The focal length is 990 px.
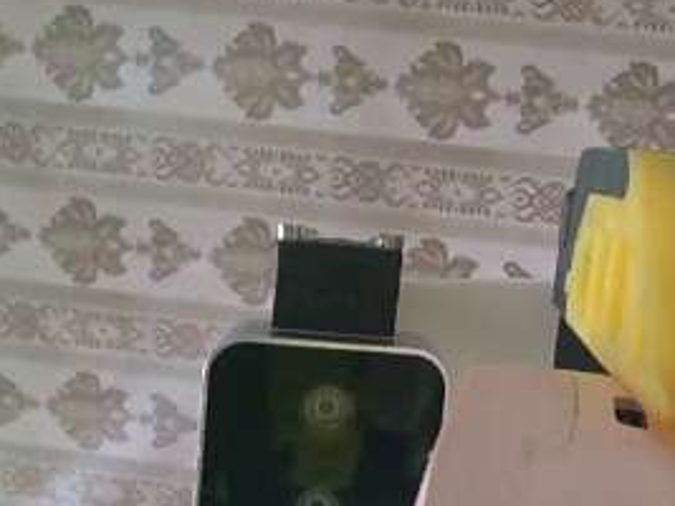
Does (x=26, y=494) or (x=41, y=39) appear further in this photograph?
(x=26, y=494)

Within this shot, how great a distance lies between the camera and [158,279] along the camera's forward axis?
2.614ft

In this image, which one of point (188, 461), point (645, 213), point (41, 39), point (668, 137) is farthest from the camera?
point (188, 461)

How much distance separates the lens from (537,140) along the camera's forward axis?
68.4 centimetres

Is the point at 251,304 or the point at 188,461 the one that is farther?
the point at 188,461

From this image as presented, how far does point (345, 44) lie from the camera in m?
0.71

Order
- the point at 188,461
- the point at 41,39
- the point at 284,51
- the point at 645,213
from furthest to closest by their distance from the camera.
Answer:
the point at 188,461 → the point at 41,39 → the point at 284,51 → the point at 645,213

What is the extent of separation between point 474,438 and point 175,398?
74.9 centimetres

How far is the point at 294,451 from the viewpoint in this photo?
173 mm

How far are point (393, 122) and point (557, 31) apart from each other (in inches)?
5.25

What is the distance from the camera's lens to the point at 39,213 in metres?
0.81

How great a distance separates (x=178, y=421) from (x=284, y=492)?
2.189ft

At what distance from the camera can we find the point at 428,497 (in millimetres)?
84

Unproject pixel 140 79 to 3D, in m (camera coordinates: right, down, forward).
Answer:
(-0.139, -0.126, 0.760)

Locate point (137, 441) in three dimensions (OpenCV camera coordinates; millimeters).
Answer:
(-157, 152, 839)

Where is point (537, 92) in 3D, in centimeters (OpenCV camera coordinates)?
(13.9, -11.2, 67.6)

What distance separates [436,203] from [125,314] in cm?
26.6

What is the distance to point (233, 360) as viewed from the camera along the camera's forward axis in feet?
0.56

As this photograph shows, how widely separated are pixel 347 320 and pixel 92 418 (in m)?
0.70

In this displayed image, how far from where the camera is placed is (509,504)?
0.273 ft

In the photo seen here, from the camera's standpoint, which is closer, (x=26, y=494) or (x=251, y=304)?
(x=251, y=304)

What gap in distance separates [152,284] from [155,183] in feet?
0.26

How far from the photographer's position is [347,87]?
716 millimetres
